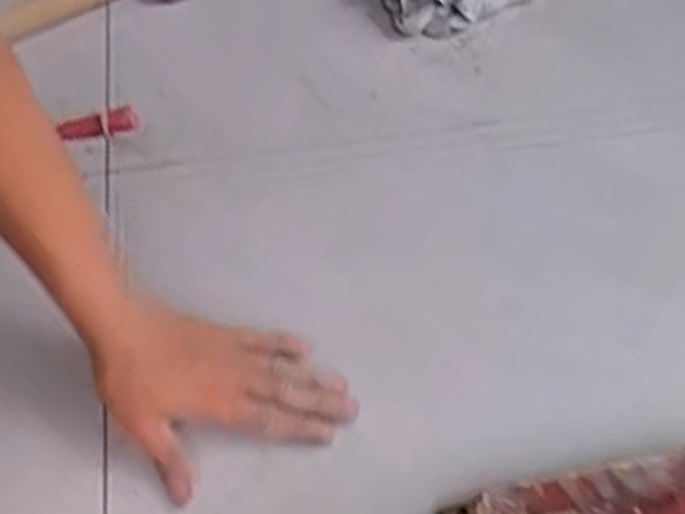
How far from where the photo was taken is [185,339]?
22.09 inches

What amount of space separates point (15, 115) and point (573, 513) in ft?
1.304

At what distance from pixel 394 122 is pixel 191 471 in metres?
0.368

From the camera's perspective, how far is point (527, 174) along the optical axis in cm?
71.3

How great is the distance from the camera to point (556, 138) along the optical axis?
80.3cm

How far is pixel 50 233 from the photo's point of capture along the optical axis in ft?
1.660

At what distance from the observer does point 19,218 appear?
0.506 meters

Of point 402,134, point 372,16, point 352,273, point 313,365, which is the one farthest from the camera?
point 372,16

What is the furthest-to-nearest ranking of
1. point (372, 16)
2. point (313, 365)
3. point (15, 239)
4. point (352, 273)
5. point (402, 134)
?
point (372, 16) → point (402, 134) → point (352, 273) → point (313, 365) → point (15, 239)

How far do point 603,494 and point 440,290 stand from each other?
0.226 m

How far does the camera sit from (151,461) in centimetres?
55.7

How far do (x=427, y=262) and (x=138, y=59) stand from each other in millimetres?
357

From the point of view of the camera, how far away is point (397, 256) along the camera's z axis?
2.263ft

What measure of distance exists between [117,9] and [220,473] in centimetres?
51.4

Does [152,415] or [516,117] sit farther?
[516,117]

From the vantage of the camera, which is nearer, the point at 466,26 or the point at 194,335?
the point at 194,335

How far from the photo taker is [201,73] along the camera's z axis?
83.1cm

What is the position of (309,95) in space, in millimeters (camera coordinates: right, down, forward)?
(-31, -154, 802)

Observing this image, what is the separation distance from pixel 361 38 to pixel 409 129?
14.2 centimetres

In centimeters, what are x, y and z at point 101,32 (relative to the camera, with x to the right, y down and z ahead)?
(-24.0, -22.4, 84.7)

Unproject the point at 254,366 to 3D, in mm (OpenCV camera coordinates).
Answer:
(-60, 76, 579)

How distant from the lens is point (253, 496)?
0.546 meters
